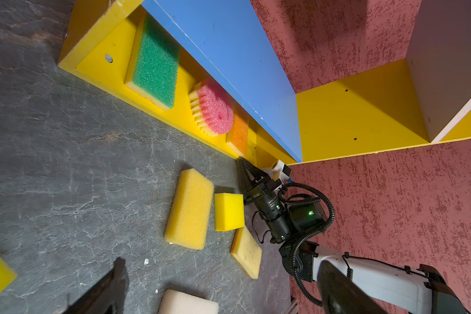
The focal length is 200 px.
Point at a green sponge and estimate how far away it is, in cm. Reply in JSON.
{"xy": [150, 79], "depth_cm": 27.4}
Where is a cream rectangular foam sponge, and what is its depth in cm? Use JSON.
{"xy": [187, 313], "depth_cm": 27.9}
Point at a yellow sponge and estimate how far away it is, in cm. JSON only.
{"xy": [189, 215], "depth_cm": 31.0}
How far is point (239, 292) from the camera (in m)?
0.445
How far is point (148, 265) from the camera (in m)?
0.269
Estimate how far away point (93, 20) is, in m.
0.167
